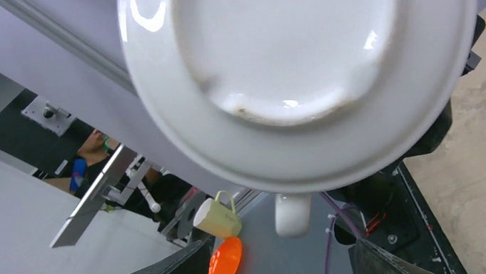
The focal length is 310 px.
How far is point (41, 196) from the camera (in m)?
2.673
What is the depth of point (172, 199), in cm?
169.2
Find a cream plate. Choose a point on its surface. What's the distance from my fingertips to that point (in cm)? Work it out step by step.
Where the fingertips would meet: at (279, 243), depth ~ 14.6 cm
Cream plate: at (295, 82), depth ~ 8.7 cm
Ahead = object depth - fingertip depth = 8.7 - 14.6 = -5.9 cm
Right of the fingertips ~ 0.5 cm
Down from the fingertips ~ -6.0 cm
Total distance = sqrt(ahead**2 + right**2 + down**2) = sqrt((-5.9)**2 + 0.5**2 + (-6.0)**2) = 8.4 cm
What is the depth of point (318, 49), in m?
0.085
